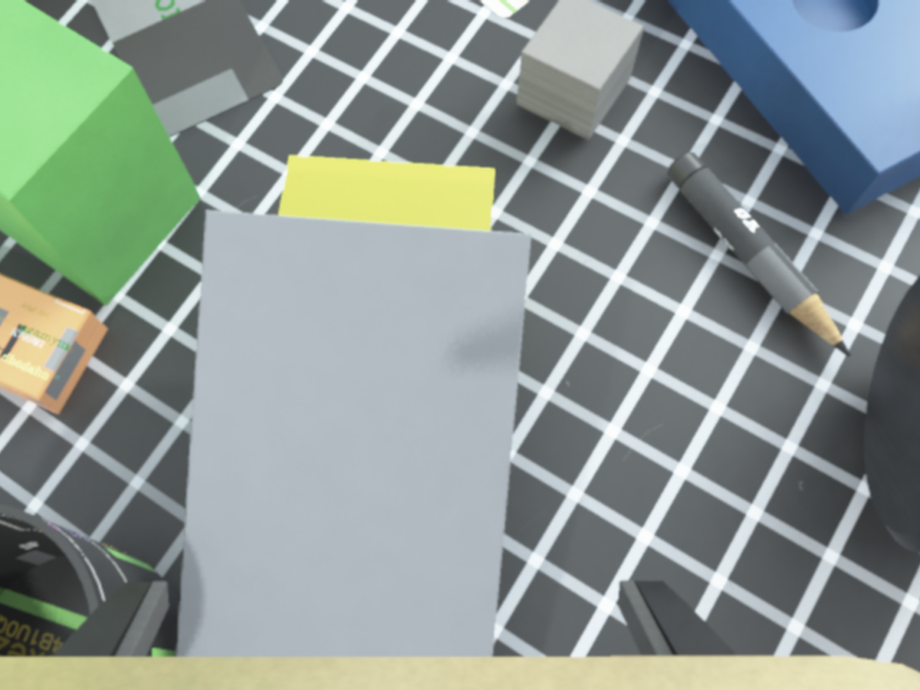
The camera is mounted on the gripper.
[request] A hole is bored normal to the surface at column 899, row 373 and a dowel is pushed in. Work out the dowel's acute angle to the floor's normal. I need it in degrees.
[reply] 90
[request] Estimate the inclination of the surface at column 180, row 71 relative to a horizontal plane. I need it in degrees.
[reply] 0
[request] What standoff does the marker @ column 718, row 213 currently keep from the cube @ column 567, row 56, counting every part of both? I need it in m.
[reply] 0.031
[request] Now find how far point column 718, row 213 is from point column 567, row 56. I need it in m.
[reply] 0.074
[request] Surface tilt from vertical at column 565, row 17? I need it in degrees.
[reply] 90
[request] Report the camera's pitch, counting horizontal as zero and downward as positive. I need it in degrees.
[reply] 69
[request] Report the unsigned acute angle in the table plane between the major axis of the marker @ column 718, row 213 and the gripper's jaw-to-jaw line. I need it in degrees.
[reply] 59
